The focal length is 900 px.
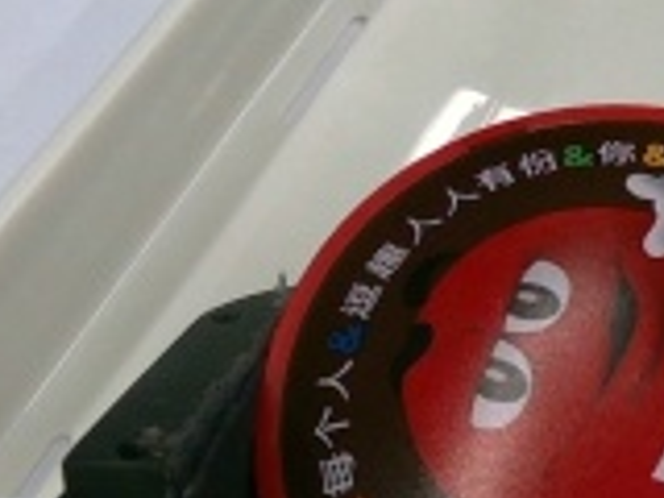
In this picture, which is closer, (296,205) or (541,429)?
(541,429)

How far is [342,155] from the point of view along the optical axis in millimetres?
211

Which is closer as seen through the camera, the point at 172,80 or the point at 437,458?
the point at 437,458

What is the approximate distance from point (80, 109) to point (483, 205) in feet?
0.401

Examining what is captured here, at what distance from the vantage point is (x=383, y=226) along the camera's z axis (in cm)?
8.0

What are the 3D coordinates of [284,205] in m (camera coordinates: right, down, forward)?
(-0.010, -0.009, 0.208)

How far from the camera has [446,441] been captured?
71 millimetres

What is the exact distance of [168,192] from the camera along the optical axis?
209 millimetres

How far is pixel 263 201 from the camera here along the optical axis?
0.688 feet

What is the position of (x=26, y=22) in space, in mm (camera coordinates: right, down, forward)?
(-76, -58, 256)

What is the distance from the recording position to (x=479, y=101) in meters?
0.211

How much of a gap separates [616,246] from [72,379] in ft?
0.477

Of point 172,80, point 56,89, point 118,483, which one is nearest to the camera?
point 118,483

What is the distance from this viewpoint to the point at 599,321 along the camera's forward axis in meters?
0.073

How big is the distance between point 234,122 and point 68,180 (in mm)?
47

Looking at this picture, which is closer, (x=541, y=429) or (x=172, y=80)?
(x=541, y=429)

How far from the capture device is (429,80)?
21.7cm

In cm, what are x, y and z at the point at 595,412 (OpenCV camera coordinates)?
(2.1, 1.3, 6.9)

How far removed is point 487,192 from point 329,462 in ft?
0.088

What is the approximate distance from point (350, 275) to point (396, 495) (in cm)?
1.9

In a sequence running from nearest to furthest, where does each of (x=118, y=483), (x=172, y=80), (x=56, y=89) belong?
(x=118, y=483)
(x=172, y=80)
(x=56, y=89)

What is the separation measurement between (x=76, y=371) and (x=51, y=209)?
36 mm

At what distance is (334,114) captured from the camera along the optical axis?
0.218m
